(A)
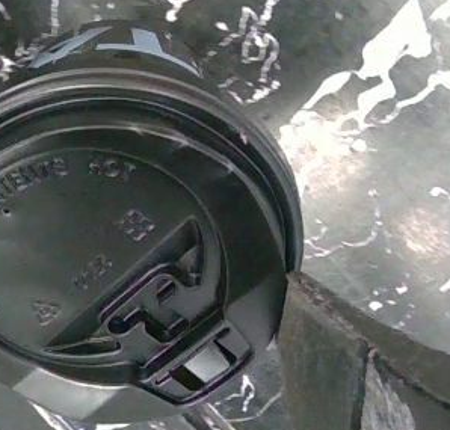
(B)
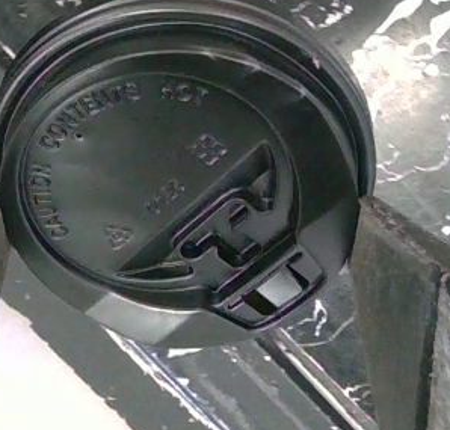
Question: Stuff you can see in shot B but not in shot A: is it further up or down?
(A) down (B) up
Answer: A

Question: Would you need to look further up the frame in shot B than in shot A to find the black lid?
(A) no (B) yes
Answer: B

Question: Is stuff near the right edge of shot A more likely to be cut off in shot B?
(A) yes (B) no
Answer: A

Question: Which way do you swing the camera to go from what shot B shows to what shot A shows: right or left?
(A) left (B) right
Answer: B

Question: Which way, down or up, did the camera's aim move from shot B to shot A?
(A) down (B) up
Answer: B

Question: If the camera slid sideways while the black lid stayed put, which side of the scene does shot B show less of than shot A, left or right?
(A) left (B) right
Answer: B

